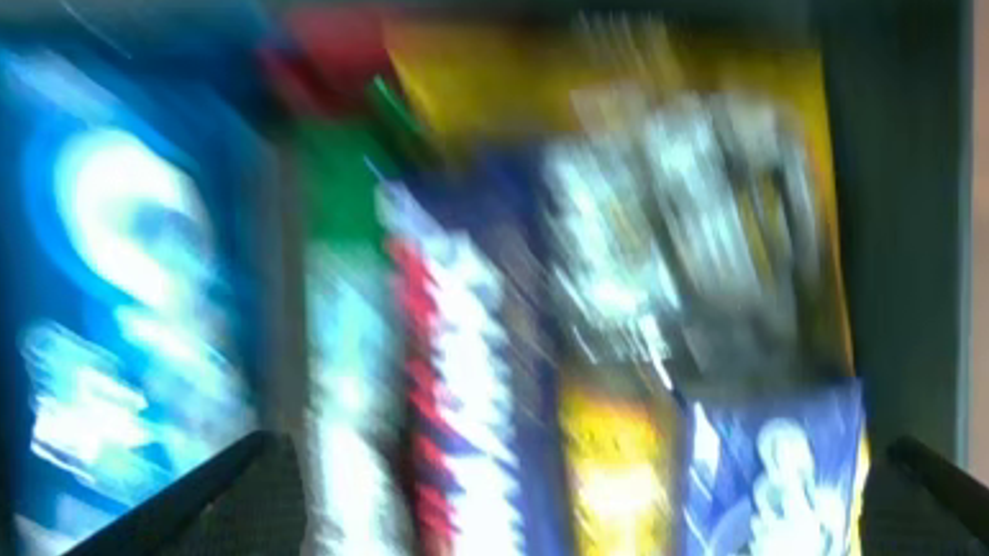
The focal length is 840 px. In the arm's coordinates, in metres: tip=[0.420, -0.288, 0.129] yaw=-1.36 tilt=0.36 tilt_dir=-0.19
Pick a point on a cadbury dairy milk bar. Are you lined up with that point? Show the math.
Cadbury dairy milk bar: pixel (462, 221)
Going straight down, the gripper lands at: (517, 308)
Error right in the picture: about -0.011 m
Error up in the picture: about 0.018 m
Picture right, in the arm's axes = (cos(yaw), sin(yaw)) = (cos(-1.36), sin(-1.36)) = (0.209, -0.978)
Picture up, in the arm's axes = (-sin(yaw), cos(yaw)) = (0.978, 0.209)
Move = error right * picture right + error up * picture up = -0.011 * (0.209, -0.978) + 0.018 * (0.978, 0.209) = (0.015, 0.015) m
New position = tip + move = (0.420, -0.288) + (0.015, 0.015) = (0.435, -0.273) m
Distance to move = sqrt(0.015^2 + 0.015^2) = 0.021 m
Lined up (within 0.02 m)? 0.021 >= 0.02, so no
